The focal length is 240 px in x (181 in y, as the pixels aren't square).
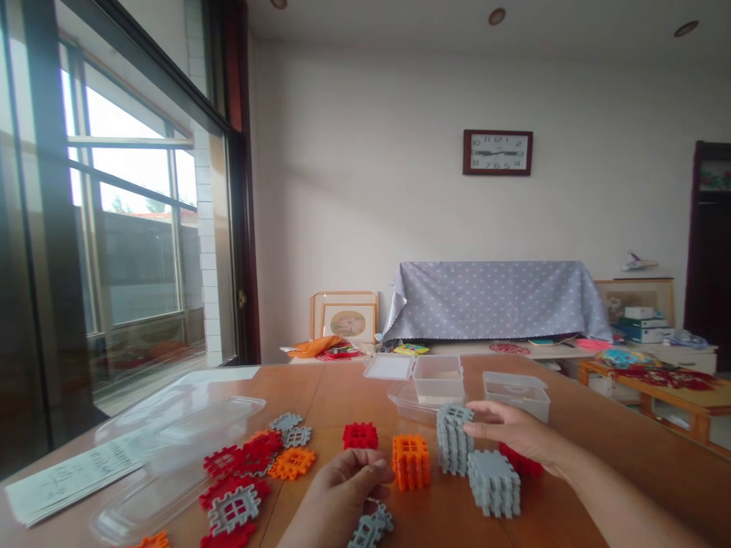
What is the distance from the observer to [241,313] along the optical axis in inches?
62.54

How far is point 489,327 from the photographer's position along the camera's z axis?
1605 millimetres

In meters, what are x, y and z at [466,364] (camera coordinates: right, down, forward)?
(0.283, 0.333, 0.641)

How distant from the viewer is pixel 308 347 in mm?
1639

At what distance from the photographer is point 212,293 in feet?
5.449

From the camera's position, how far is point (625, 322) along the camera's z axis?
1.782 metres

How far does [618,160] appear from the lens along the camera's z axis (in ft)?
5.525

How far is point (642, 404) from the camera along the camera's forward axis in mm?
1522

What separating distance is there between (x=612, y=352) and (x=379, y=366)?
1.655 metres

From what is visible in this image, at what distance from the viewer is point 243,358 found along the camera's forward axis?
1676 mm

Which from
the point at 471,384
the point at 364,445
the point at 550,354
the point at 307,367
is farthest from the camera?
the point at 550,354

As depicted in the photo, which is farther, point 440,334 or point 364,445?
point 440,334

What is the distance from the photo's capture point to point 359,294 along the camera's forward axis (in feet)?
6.056

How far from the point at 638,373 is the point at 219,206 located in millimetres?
2717

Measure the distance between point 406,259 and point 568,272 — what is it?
1.191 meters

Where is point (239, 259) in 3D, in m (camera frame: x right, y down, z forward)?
(-0.766, -0.114, 1.574)

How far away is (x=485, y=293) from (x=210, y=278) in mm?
1811

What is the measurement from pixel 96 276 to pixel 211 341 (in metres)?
1.828

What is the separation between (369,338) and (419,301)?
504 mm

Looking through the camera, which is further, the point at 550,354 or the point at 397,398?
the point at 550,354

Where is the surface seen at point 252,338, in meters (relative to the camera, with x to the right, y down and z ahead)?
(-0.748, 0.576, 1.678)

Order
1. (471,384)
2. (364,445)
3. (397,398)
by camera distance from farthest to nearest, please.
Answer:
(471,384) → (397,398) → (364,445)

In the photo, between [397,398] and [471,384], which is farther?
[471,384]
